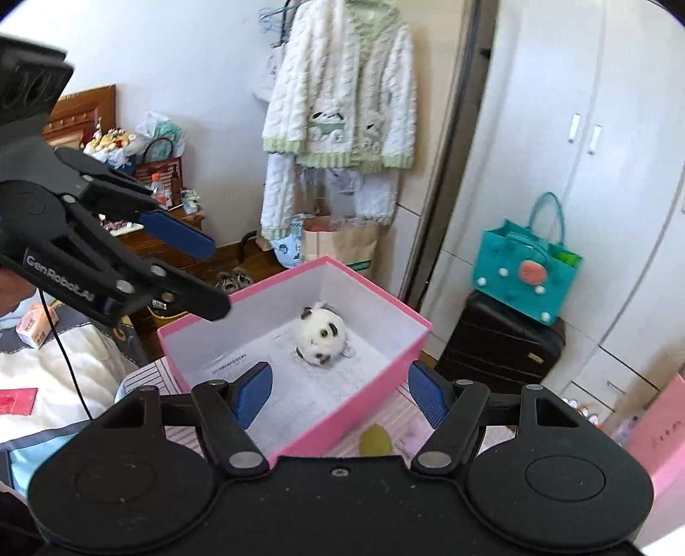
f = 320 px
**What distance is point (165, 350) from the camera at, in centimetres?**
31.4 cm.

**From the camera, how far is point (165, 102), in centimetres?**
103.0 cm.

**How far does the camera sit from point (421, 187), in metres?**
1.223 m.

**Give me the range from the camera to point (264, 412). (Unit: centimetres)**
38.6 cm.

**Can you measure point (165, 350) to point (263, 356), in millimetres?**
167 mm.

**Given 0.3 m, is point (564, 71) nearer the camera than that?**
Nope.

